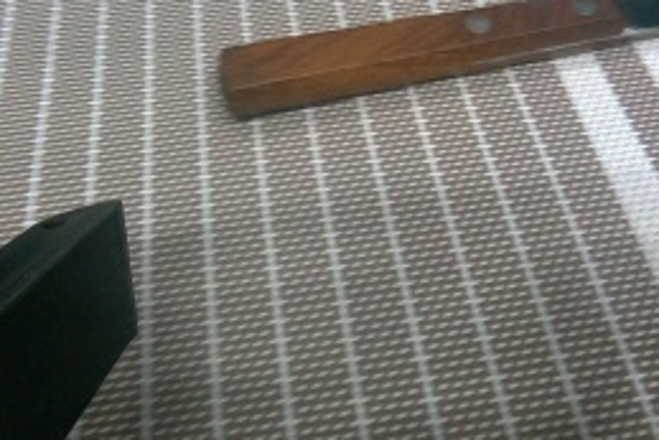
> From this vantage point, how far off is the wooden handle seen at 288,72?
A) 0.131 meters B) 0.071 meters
A) 0.131 meters
